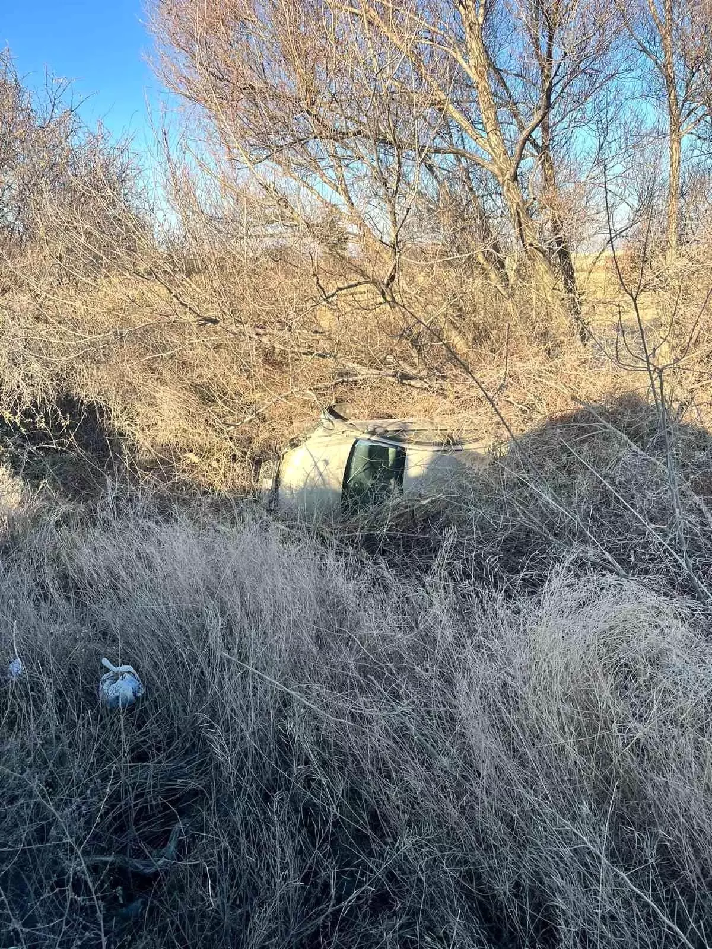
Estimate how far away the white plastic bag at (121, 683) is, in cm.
296.7
